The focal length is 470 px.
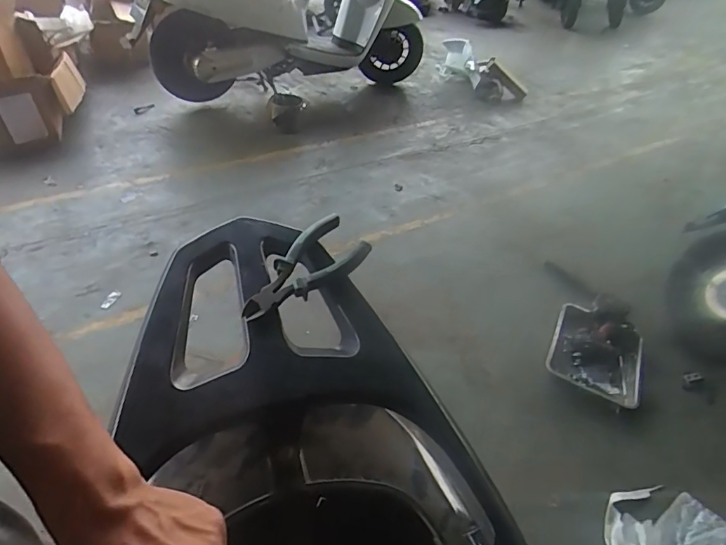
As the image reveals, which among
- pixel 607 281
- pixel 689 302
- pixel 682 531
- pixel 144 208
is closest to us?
pixel 682 531

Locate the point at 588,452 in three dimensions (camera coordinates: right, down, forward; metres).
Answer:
(0.639, 0.511, 1.336)

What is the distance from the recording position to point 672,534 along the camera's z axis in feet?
3.818

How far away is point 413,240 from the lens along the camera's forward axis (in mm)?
2039

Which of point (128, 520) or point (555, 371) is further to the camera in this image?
point (555, 371)

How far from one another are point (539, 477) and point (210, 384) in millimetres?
1159

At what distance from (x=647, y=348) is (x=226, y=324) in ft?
4.811

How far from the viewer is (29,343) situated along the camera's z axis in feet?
1.007

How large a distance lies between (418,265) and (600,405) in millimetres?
797

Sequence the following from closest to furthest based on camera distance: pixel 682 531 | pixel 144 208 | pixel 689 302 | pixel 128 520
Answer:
pixel 128 520 → pixel 682 531 → pixel 689 302 → pixel 144 208

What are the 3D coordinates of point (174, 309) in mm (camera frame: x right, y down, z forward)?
(-181, 35, 453)

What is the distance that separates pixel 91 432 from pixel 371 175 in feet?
7.122

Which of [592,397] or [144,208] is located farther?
[144,208]

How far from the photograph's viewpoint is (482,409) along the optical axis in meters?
1.428

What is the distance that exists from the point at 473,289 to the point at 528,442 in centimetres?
61.1

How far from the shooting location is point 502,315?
167.9 cm

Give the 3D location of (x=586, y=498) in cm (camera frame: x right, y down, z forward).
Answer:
(58.5, 59.3, 123.2)

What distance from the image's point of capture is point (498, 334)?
161.9 cm

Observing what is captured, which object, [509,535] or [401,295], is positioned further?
[401,295]

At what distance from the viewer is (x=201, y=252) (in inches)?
19.95

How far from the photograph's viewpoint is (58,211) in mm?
1938

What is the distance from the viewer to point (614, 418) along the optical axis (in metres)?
1.411

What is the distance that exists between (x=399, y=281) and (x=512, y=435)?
665 millimetres
